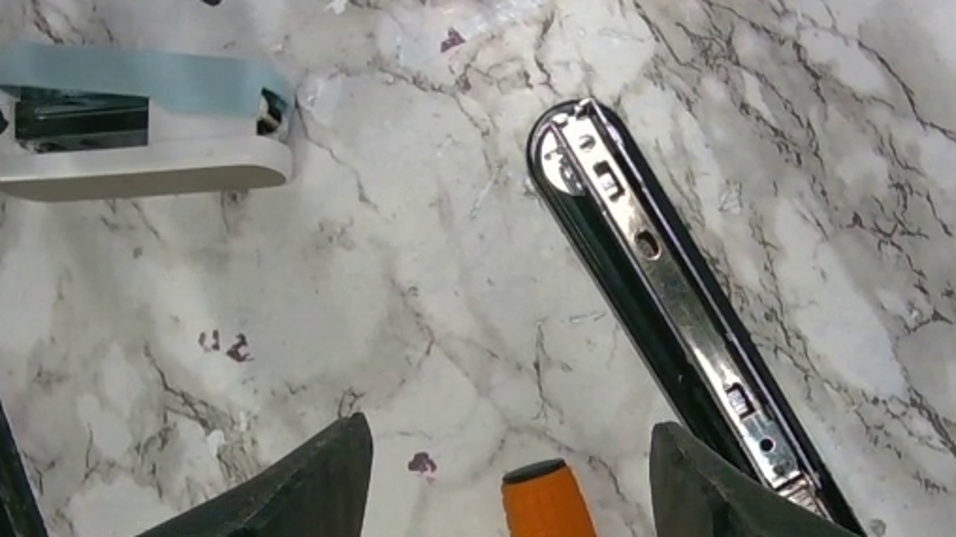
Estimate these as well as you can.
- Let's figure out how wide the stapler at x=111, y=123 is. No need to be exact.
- 50mm
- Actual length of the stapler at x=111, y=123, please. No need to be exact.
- 95mm
